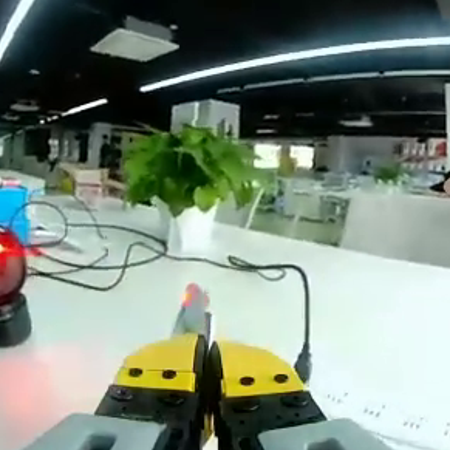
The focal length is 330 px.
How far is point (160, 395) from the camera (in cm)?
6.7
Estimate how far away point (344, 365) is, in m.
0.311
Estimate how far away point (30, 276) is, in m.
0.512
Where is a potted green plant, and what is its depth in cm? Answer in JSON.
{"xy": [184, 170], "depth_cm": 73.2}
